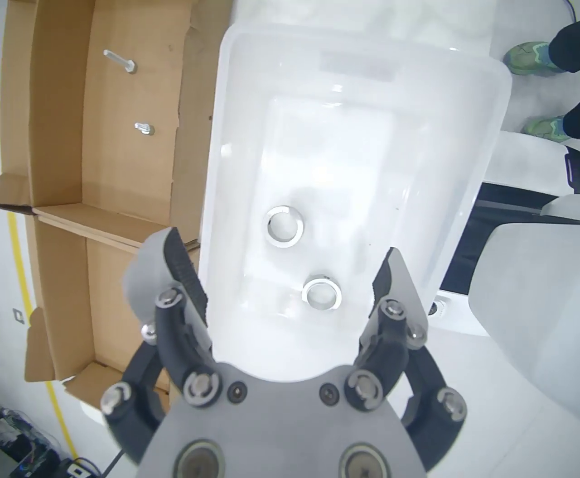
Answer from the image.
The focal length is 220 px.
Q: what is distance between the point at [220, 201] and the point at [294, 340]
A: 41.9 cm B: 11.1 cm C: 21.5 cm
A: C
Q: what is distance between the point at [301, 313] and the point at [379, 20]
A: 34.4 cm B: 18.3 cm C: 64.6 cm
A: A
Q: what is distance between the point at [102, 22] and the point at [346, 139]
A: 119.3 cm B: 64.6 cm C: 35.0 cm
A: C
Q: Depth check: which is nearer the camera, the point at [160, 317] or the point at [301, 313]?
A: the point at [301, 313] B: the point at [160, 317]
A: B
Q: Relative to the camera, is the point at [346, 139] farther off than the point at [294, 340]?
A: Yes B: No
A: B
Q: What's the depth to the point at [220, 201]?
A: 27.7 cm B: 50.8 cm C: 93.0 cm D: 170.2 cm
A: A
